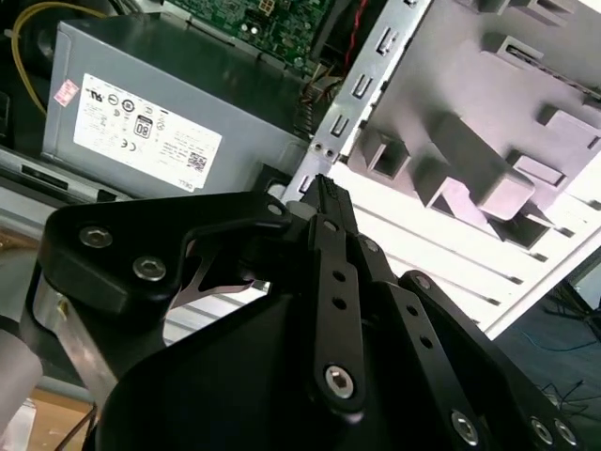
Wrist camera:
point (114, 161) distance from point (27, 150) (cm) = 5.5
depth at point (341, 396) (cm) = 6.3
depth margin point (27, 150) over point (375, 86) (cm) = 4.5
